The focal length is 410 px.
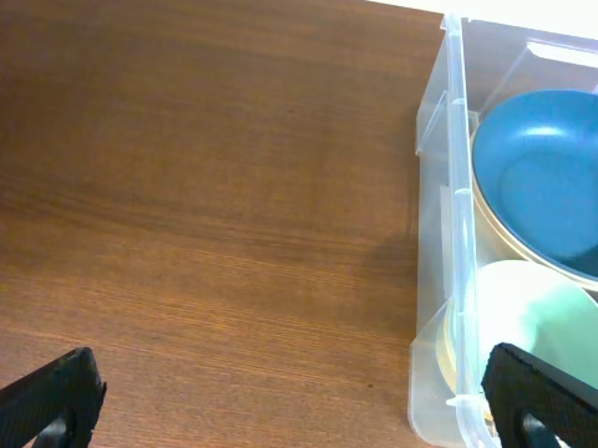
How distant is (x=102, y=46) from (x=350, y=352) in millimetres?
450

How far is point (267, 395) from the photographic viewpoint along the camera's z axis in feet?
1.019

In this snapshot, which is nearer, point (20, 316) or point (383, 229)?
point (20, 316)

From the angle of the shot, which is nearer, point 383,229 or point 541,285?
point 541,285

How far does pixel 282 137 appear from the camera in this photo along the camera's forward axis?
0.438 metres

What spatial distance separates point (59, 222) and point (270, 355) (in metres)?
0.227

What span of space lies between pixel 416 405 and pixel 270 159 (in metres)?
0.263

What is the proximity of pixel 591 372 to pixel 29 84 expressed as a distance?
0.596 metres

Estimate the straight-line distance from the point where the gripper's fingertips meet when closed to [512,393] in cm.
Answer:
4.8

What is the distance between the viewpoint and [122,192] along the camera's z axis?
1.269 ft

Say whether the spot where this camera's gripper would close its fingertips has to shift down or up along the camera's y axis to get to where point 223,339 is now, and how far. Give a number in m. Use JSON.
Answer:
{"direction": "down", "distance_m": 0.060}

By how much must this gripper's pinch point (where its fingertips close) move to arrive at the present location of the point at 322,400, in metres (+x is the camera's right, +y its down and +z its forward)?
(0.019, 0.103, 0.218)

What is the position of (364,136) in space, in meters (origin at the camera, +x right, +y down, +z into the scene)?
(0.072, -0.097, 0.449)

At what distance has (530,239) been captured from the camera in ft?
1.235

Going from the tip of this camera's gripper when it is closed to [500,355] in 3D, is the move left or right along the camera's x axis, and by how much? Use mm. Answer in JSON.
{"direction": "right", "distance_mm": 47}

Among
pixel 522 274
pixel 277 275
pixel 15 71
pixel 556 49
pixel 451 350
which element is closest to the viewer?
pixel 451 350

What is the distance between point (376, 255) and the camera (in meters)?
0.378

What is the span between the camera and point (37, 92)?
0.439m

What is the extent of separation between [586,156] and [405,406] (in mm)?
313

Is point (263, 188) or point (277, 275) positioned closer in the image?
point (277, 275)

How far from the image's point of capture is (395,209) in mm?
405

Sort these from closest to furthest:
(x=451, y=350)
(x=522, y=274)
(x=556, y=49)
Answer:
(x=451, y=350) < (x=522, y=274) < (x=556, y=49)

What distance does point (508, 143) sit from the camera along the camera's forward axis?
407 mm

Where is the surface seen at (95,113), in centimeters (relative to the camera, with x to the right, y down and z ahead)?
(-21.9, -11.8, 43.1)

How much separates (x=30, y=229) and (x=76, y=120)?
0.133 m

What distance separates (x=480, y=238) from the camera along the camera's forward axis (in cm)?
38.4

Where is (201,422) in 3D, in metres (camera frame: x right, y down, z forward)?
(-0.073, 0.147, 0.297)
